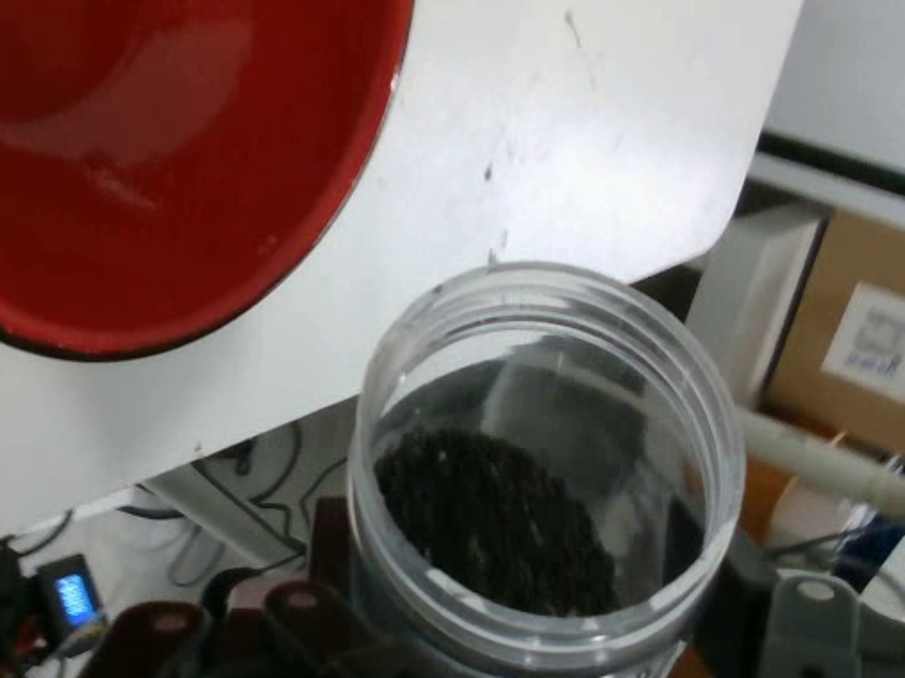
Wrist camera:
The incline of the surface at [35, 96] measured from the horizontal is 5 degrees.
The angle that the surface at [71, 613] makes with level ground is 37 degrees.
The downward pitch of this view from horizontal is 29 degrees.
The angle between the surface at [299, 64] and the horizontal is 64 degrees.
